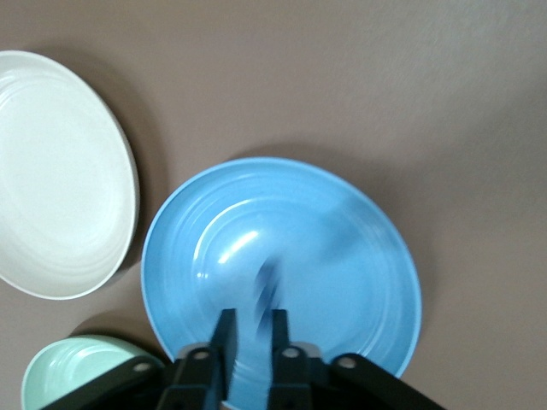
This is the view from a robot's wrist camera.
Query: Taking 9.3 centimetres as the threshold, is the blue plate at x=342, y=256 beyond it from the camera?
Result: yes
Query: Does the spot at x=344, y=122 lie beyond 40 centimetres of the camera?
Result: no
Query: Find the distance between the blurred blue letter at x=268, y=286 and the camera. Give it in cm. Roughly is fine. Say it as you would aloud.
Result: twenty-five centimetres
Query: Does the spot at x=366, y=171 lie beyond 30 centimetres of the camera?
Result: no
